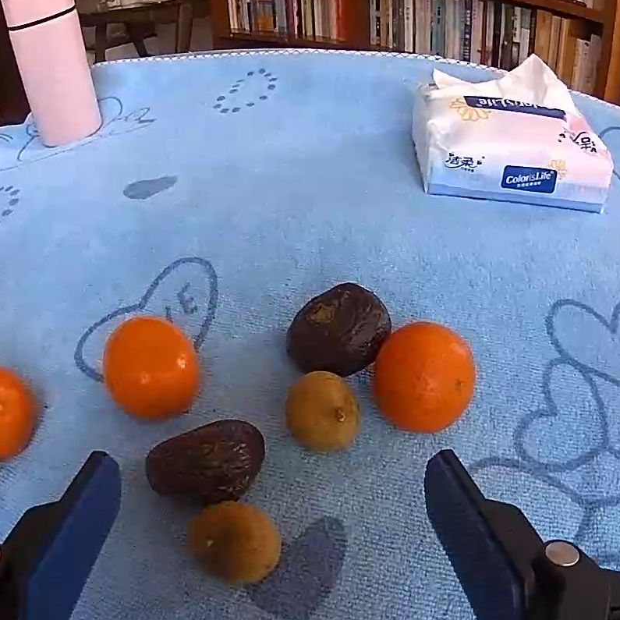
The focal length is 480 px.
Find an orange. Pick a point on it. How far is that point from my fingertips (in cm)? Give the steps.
Where the fingertips would meet: at (271, 465), depth ≈ 12.9 cm
Orange: at (423, 369), depth ≈ 15.3 cm
Ahead = object depth - fingertip depth = 15.3 - 12.9 = 2.4 cm
Right of the fingertips ≈ 5.0 cm
Down from the fingertips ≈ -2.5 cm
Straight-line distance = sqrt(ahead^2 + right^2 + down^2) = sqrt(2.4^2 + 5.0^2 + (-2.5)^2) = 6.1 cm
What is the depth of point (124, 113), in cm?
43.2
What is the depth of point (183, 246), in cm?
25.4
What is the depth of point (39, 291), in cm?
24.2
